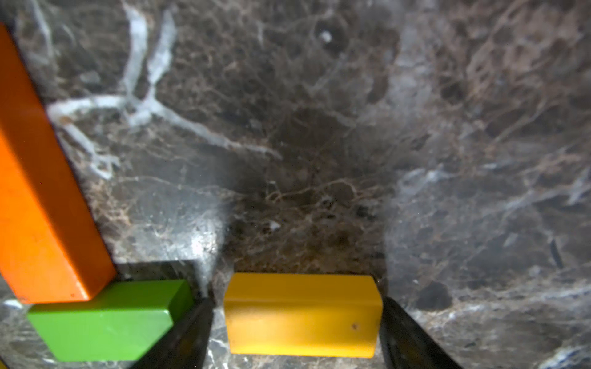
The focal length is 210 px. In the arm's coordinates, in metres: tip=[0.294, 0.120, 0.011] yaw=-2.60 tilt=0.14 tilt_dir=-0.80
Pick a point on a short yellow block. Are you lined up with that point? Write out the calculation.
Short yellow block: at (300, 315)
Going straight down, the gripper lands at: (294, 306)
Gap right in the image ≈ 0.003 m
Gap up in the image ≈ 0.010 m (as if seen from straight overhead; perspective puts the point's pixel below the landing spot)
Image right, in the arm's axes = (cos(yaw), sin(yaw)) = (cos(-2.60), sin(-2.60)) = (-0.857, -0.516)
Image up, in the arm's axes = (-sin(yaw), cos(yaw)) = (0.516, -0.857)
Move = gap right · image right + gap up · image up = 0.003 · (-0.857, -0.516) + 0.010 · (0.516, -0.857) = (0.003, -0.010) m
Goal = tip + move = (0.294, 0.120) + (0.003, -0.010) = (0.297, 0.110) m
Length of the move = √(0.003² + (-0.010)²) = 0.010 m
Lined up (within 0.02 m)? 0.010 < 0.02, so yes
